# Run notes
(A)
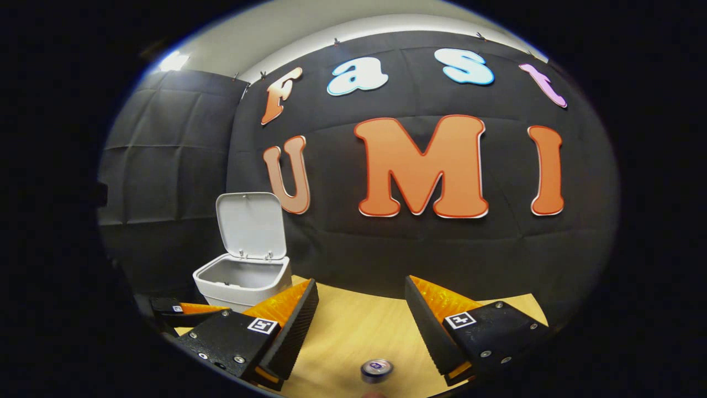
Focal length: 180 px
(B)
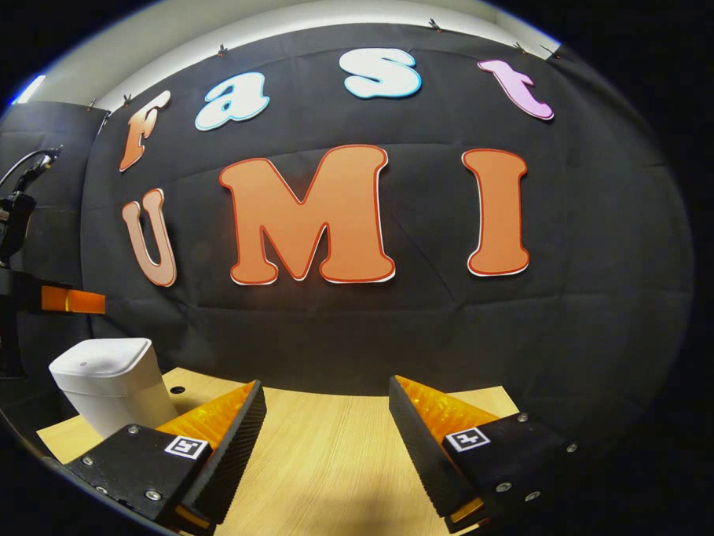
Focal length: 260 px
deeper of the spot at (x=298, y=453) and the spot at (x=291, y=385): the spot at (x=291, y=385)
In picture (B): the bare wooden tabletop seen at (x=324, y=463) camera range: 13.8 inches
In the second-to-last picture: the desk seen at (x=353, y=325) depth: 16.6 inches
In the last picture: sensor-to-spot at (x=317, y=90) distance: 17.2 inches
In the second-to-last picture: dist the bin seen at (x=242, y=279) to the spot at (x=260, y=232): 7.5 inches
